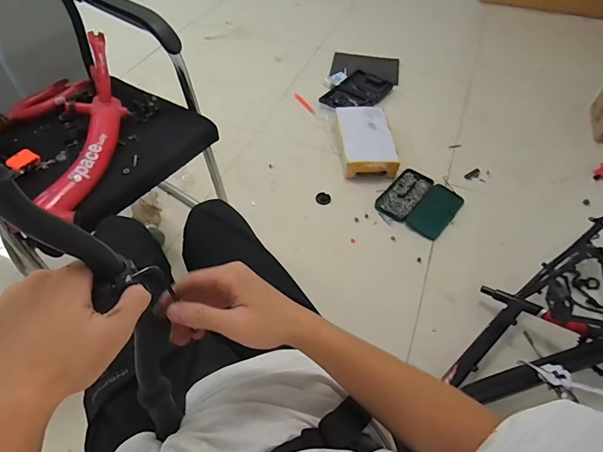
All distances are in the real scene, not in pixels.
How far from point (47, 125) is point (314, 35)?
5.305 feet

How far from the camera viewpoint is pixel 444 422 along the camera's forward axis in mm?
352

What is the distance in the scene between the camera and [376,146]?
154.8cm

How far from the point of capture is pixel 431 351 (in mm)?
1098

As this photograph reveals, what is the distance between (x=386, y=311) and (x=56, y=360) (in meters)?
1.06

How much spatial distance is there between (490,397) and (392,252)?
488 millimetres

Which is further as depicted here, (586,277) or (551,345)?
(586,277)

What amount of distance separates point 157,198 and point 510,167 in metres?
1.33

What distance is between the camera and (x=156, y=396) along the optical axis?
1.215 ft

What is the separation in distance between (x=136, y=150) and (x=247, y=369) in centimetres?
60.0

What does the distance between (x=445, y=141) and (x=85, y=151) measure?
1324 millimetres

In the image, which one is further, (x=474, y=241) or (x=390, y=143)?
(x=390, y=143)

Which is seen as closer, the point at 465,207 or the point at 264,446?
the point at 264,446

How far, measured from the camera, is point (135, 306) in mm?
274

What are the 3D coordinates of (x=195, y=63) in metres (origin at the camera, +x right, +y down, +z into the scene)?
(-0.593, -0.894, 2.132)

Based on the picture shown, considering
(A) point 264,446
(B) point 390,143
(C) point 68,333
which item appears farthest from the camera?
(B) point 390,143

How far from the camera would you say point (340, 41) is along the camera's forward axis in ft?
7.09

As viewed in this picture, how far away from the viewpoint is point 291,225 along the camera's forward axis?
1.36 metres

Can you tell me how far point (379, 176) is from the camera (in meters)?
1.48

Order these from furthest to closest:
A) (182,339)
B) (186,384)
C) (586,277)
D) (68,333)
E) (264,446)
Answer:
1. (586,277)
2. (186,384)
3. (182,339)
4. (264,446)
5. (68,333)

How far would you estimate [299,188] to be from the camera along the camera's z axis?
4.503 feet

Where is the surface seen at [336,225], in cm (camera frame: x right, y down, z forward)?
(11.7, -0.1, 135.9)

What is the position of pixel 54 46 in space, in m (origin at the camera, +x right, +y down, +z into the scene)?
(-1.374, -0.994, 2.085)
